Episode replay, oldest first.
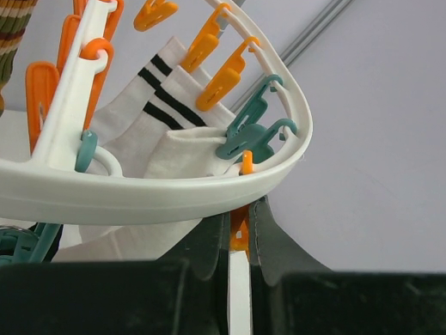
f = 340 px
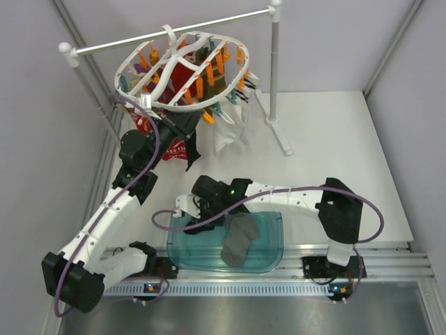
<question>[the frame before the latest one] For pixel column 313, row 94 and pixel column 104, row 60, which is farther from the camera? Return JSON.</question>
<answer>{"estimate": "pixel column 313, row 94"}</answer>
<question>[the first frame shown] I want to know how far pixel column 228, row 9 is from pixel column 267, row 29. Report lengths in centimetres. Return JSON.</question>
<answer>{"estimate_cm": 54.9}</answer>
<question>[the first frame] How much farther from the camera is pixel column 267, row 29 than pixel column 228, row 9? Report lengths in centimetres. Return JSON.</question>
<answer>{"estimate_cm": 50.4}</answer>
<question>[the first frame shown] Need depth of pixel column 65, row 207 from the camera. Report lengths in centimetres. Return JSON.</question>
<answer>{"estimate_cm": 9.5}</answer>
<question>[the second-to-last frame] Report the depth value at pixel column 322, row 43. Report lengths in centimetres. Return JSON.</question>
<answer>{"estimate_cm": 85.1}</answer>
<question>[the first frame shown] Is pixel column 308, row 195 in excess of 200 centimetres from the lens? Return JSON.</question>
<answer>{"estimate": false}</answer>
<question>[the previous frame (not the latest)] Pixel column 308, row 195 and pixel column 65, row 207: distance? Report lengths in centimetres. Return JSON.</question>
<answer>{"estimate_cm": 82.9}</answer>
